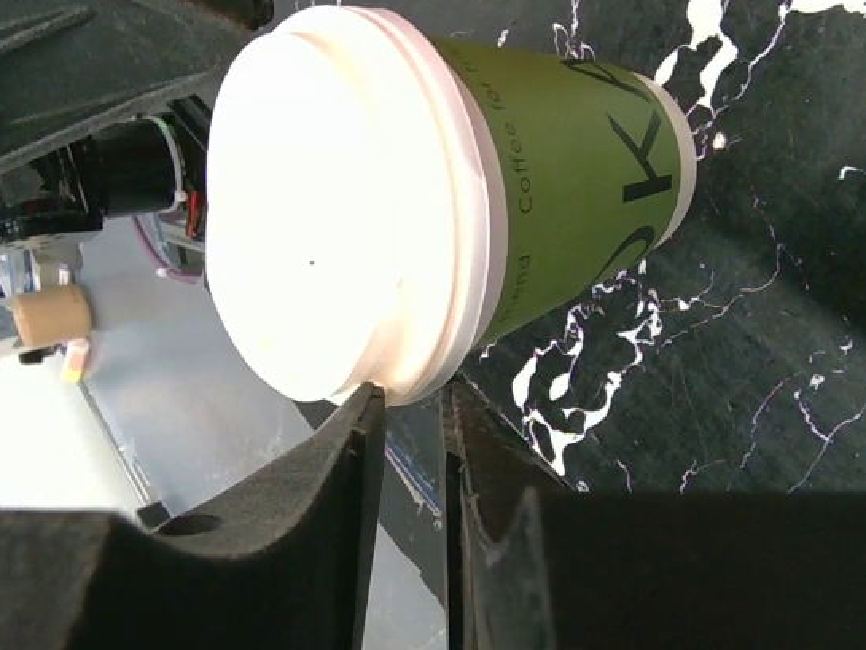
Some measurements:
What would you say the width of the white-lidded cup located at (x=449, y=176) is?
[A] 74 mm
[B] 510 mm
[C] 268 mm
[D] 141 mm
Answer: A
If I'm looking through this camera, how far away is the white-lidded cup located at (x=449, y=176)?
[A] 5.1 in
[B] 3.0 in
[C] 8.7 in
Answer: A
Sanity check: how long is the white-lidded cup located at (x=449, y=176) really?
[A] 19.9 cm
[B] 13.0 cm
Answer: B
